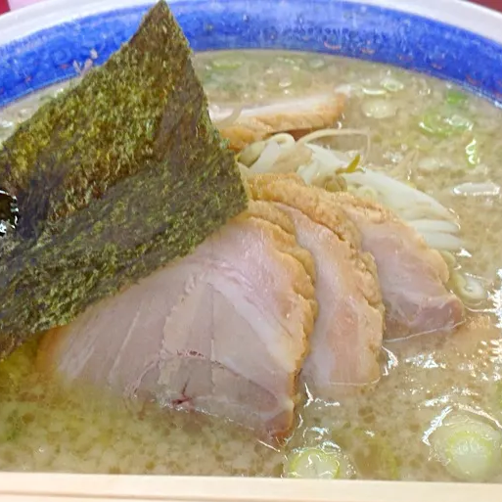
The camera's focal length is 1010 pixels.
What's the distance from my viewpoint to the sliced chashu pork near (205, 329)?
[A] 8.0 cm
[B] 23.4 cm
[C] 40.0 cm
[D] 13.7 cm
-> [B]
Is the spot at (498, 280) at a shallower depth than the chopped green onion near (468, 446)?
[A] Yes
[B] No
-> [B]
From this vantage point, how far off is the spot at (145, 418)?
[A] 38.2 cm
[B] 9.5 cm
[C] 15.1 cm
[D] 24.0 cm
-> [D]
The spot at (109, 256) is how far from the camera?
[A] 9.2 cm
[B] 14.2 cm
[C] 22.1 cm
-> [C]
